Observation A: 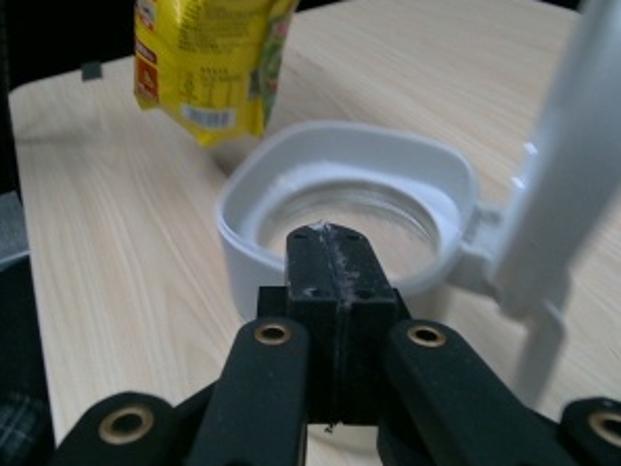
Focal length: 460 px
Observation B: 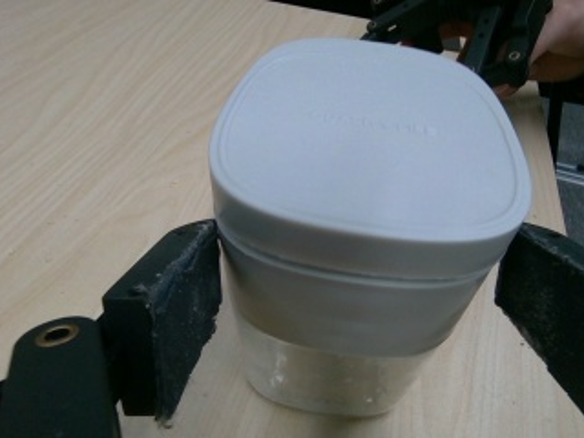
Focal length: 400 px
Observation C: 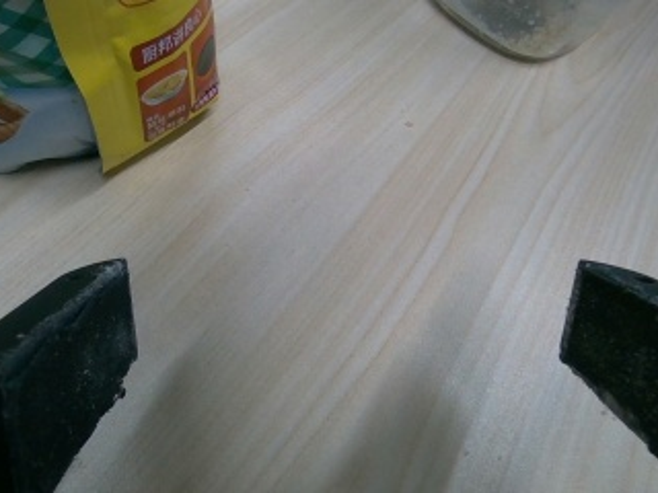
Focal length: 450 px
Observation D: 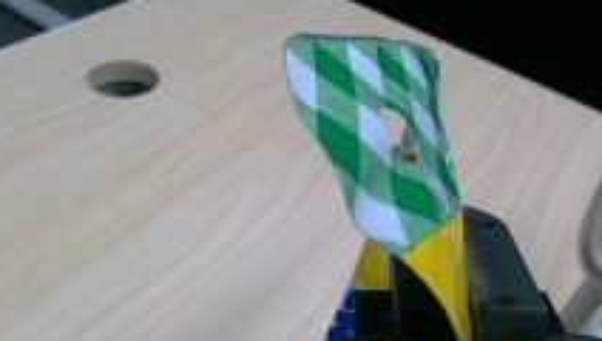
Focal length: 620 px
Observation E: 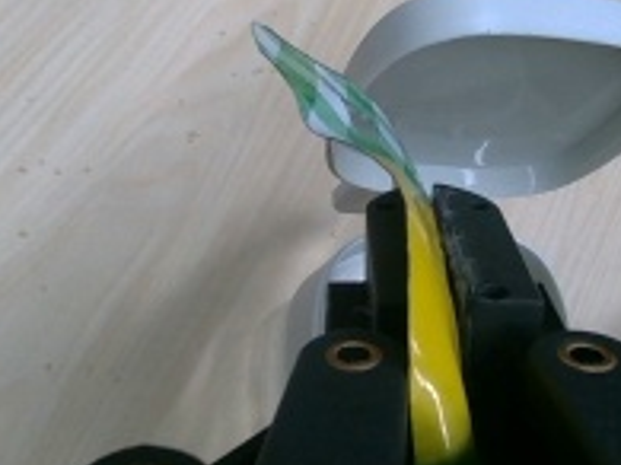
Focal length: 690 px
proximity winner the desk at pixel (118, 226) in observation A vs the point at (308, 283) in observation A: The point at (308, 283) in observation A
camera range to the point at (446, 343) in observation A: 7 cm
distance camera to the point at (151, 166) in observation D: 41 cm
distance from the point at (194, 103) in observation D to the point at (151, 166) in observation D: 8 cm
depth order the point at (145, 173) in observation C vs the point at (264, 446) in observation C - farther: The point at (145, 173) in observation C
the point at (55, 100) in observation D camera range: 45 cm
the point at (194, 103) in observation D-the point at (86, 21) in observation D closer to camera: The point at (194, 103) in observation D
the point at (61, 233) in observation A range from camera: 29 cm
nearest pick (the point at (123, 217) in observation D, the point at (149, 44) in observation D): The point at (123, 217) in observation D
